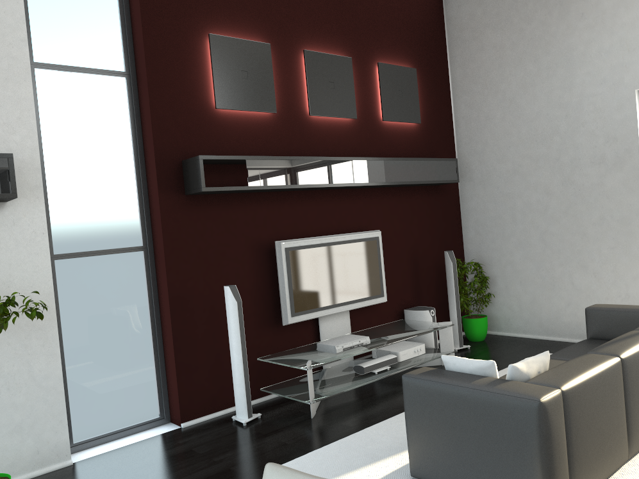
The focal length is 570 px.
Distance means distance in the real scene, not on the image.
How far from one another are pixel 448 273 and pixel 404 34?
2.96 meters

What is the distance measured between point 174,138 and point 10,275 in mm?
1712

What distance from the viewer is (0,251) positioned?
402cm

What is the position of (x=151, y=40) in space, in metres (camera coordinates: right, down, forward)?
(-1.42, -1.69, 4.81)

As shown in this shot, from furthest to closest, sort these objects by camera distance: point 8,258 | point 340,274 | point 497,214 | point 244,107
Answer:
point 497,214
point 340,274
point 244,107
point 8,258

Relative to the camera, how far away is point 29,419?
4.09m

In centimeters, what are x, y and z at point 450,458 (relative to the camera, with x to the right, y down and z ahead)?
(74, 124, 321)

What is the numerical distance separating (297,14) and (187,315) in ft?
10.7

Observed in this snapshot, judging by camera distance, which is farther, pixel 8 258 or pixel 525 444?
pixel 8 258

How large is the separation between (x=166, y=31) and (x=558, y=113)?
14.2ft

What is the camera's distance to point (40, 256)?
418 cm

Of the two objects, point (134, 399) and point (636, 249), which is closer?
point (134, 399)

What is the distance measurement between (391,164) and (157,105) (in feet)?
8.58

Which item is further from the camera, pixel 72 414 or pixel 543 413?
pixel 72 414

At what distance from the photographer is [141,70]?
484 cm

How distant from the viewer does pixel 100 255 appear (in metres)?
4.68

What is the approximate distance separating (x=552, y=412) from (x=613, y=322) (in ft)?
8.16

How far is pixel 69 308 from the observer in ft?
14.8

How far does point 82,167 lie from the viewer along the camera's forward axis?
15.1ft

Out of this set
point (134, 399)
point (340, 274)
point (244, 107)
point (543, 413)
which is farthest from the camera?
point (340, 274)

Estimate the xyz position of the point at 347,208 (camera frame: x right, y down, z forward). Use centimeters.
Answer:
(30, -34, 622)

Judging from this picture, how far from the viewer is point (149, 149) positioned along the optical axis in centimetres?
486

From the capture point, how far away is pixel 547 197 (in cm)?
664
